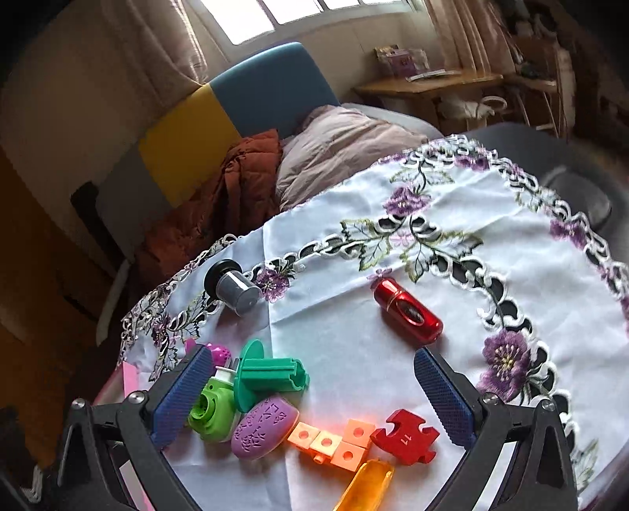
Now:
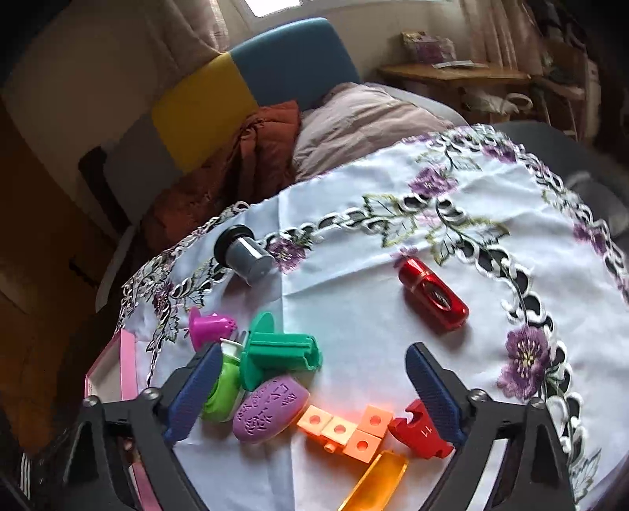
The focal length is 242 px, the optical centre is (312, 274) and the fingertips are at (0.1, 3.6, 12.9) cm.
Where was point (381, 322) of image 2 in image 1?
[360, 342]
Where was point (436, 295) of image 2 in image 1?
[411, 312]
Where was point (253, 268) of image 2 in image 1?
[241, 300]
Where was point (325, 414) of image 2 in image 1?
[313, 429]
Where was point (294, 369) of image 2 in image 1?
[283, 390]
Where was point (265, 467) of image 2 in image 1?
[264, 482]
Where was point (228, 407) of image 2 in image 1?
[226, 428]
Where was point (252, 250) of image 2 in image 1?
[239, 283]
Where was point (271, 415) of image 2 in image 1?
[264, 433]
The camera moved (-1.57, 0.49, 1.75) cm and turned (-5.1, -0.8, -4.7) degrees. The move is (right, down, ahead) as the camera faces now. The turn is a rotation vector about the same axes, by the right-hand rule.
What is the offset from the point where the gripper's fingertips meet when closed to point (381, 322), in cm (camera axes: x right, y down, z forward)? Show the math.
In image 1: (360, 342)
Lens distortion: small
Corrected for the turn = (360, 342) rotated by (5.1, 0.8, 4.7) degrees = (358, 323)
Parallax in x = 358 - 381 = -23 px
Pixels from centre = 358 - 312 = 46 px
Depth = (focal length * move right - pixels from centre * move ahead) / parallax = (242 * (-1.57) - 46 * 1.75) / (-23) = (-379.94 - 80.5) / (-23) = -460.44 / (-23) = 20.0 cm
Right of the camera ≈ 5.9 cm
Down from the camera ≈ 4.1 cm
From the fingertips = (right, down, depth) - fingertips = (5.9, 4.1, 20.0) - (0.1, 3.6, 12.9) = (5.8, 0.5, 7.1) cm
Between the fingers? no
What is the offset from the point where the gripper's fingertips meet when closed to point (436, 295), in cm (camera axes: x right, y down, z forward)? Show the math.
In image 1: (411, 312)
Lens distortion: too large to triangulate
Estimated depth ≈ 16.8 cm
Right of the camera ≈ 9.5 cm
Down from the camera ≈ 1.6 cm
From the fingertips = (right, down, depth) - fingertips = (9.5, 1.6, 16.8) - (0.1, 3.6, 12.9) = (9.4, -2.0, 3.9) cm
Between the fingers? no
